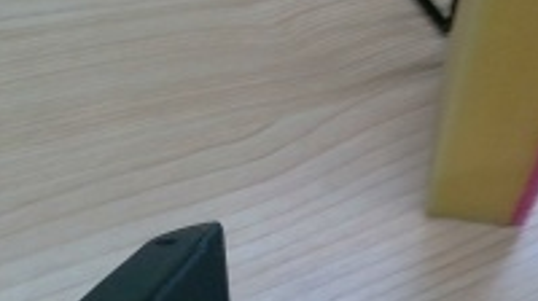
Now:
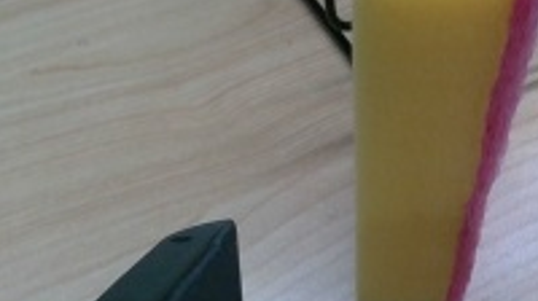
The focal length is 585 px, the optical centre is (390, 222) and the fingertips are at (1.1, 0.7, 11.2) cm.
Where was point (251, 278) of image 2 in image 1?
[321, 181]
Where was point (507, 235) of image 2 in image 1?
out of view
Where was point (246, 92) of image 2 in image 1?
[315, 17]
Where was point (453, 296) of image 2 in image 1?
[522, 209]
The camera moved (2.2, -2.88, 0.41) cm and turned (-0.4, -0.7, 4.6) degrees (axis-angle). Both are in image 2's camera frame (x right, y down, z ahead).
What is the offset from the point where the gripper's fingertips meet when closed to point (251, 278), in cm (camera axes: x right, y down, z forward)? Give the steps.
Same point in image 1: (321, 181)
Lens distortion: small
Corrected for the turn = (321, 181) rotated by (0.4, 0.7, -4.6) degrees = (325, 182)
Parallax in y = 182 − 278 = -96 px
Pixels from centre = 182 − 222 = -40 px
Depth = (focal length × move down − pixels from centre × move ahead) / parallax = (585 × (-2.88) − (-40) × 0.41) / (-96) = (-1684.8 − (-16.4)) / (-96) = -1668.4 / (-96) = 17.4 cm
Right of the camera = (x − centre x) × depth / focal length = (251 − 390) × 17.4 / 585 = -4.1 cm
Down from the camera = (y − centre y) × depth / focal length = (278 − 222) × 17.4 / 585 = 1.7 cm
Offset = (right, down, depth) − fingertips = (-4.1, 1.7, 17.4) − (1.1, 0.7, 11.2) = (-5.2, 1.0, 6.2) cm
Between the fingers? no
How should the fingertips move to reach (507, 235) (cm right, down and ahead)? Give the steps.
Same point in image 1: out of view, so can't triangulate
Depth ≈ 18.7 cm
Right of the camera = (x − centre x) × depth / focal length = (507 − 390) × 18.7 / 585 = 3.7 cm
Down from the camera = (y − centre y) × depth / focal length = (235 − 222) × 18.7 / 585 = 0.4 cm
Offset = (right, down, depth) − fingertips = (3.7, 0.4, 18.7) − (1.1, 0.7, 11.2) = (2.6, -0.3, 7.5) cm
Between the fingers? no
